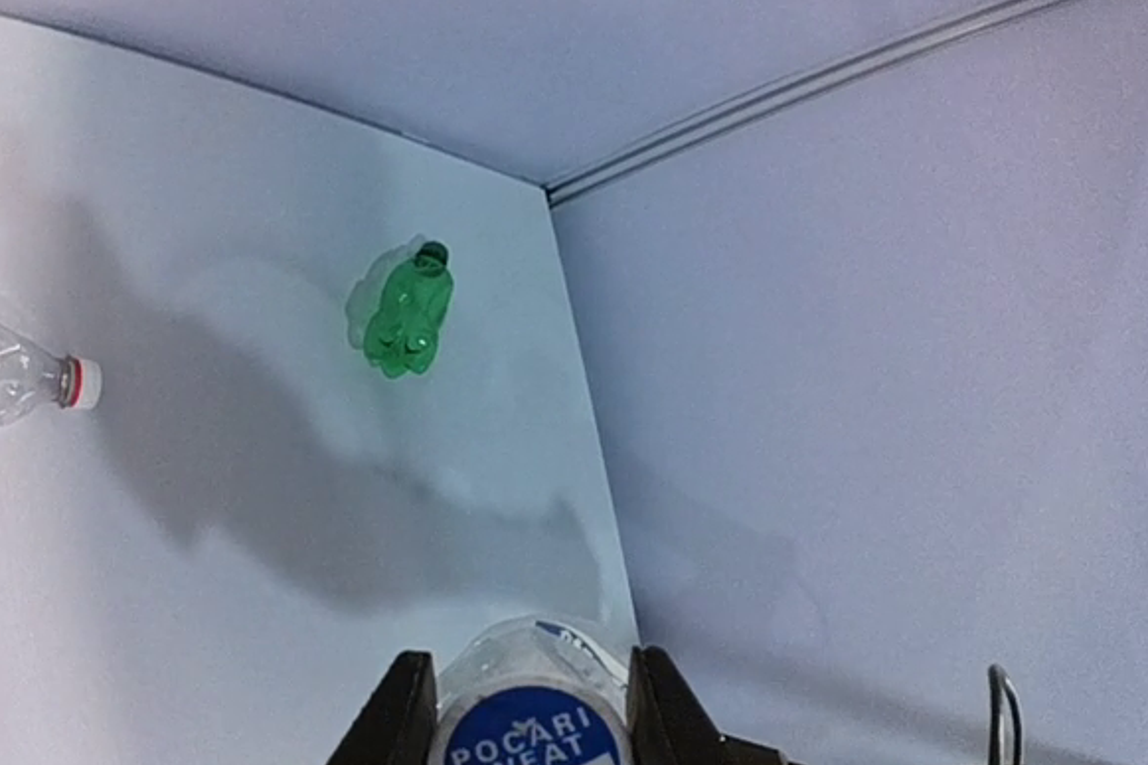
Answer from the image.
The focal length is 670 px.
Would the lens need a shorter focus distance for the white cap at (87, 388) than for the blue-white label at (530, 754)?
No

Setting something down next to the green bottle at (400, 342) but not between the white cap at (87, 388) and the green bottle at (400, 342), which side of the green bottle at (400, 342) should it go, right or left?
Right

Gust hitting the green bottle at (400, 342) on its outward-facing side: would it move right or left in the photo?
Right

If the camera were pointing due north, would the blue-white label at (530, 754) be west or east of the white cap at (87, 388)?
East

